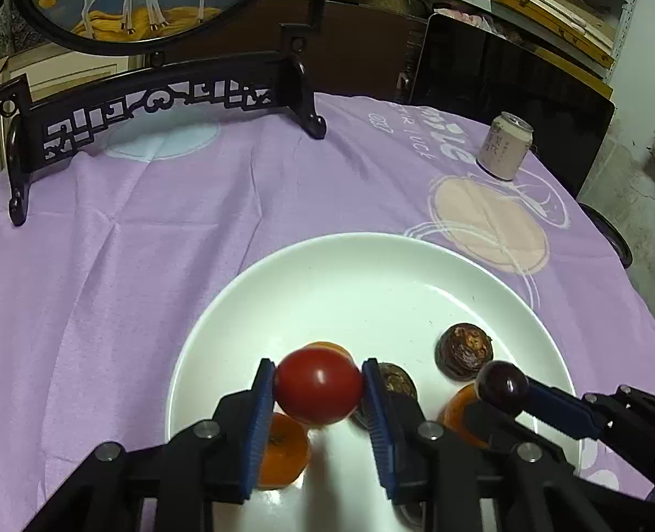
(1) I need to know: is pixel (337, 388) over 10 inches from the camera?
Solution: No.
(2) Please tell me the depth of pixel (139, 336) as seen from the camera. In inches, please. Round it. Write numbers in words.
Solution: Seven inches.
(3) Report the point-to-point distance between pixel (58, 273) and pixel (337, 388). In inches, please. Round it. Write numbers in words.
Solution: Ten inches.
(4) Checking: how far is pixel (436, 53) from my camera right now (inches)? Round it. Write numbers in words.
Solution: Thirty-four inches.
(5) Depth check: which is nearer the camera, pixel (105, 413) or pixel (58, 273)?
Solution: Pixel (105, 413).
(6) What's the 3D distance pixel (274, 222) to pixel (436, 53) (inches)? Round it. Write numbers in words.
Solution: Thirty-seven inches.
